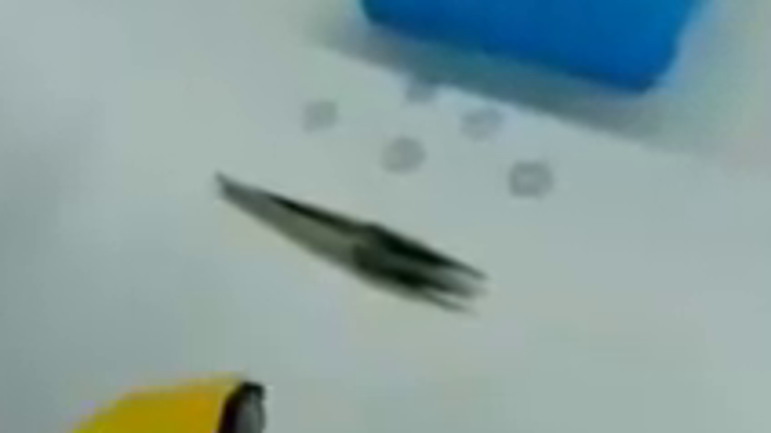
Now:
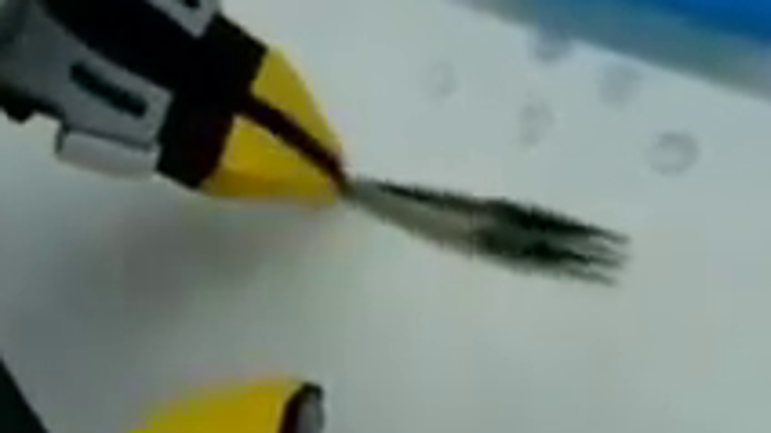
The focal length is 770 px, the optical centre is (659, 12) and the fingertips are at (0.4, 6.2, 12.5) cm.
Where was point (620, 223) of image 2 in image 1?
[475, 259]
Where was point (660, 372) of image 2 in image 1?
[521, 376]
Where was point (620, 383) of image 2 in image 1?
[485, 386]
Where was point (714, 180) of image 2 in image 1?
[572, 208]
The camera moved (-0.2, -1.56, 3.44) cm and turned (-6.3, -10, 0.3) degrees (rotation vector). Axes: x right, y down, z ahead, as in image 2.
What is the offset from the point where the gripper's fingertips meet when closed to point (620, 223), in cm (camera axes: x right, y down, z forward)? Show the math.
Same point in image 1: (475, 259)
Lens distortion: too large to triangulate
Estimated depth ~ 24.7 cm
Right of the camera = (x - centre x) * depth / focal length = (620 - 659) * 24.7 / 770 = -1.3 cm
Down from the camera = (y - centre y) * depth / focal length = (223 - 12) * 24.7 / 770 = 6.8 cm
From the fingertips = (right, down, depth) - fingertips = (-1.3, 6.8, 24.7) - (0.4, 6.2, 12.5) = (-1.7, 0.6, 12.2) cm
Is that point where the fingertips would close? no
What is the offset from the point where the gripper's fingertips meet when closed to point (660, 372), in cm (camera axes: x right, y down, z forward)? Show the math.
Same point in image 1: (521, 376)
Lens distortion: significant, but it mostly cancels in the depth
Corrected for the turn = (521, 376) rotated by (6.3, 10, -0.3) degrees = (662, 273)
Disparity in y = 273 - 372 = -99 px
Pixels from centre = 273 - 12 = 261 px
Depth = (focal length * move down - pixels from centre * move ahead) / disparity = (770 * (-1.56) - 261 * 3.44) / (-99) = (-1201.2 - 897.84) / (-99) = -2099.04 / (-99) = 21.2 cm
Right of the camera ~ 0.0 cm
Down from the camera ~ 10.7 cm
From the fingertips = (right, down, depth) - fingertips = (0.0, 10.7, 21.2) - (0.4, 6.2, 12.5) = (-0.4, 4.5, 8.7) cm
Is that point where the fingertips would close? no
